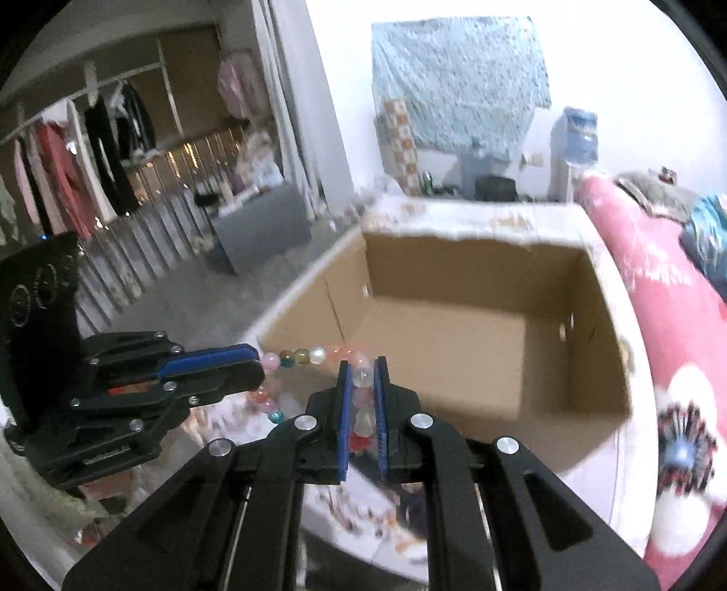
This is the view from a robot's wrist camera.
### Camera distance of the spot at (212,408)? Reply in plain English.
That's 0.32m.

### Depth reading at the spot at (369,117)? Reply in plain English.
The spot at (369,117) sits about 1.81m away.

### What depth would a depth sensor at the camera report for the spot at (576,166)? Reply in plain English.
About 1.23m.

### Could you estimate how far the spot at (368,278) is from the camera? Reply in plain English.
0.41m or so.

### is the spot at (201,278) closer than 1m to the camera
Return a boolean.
False

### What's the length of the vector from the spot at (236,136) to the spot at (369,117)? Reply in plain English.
Around 1.41m.

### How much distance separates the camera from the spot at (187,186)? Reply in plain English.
2.05m or so.

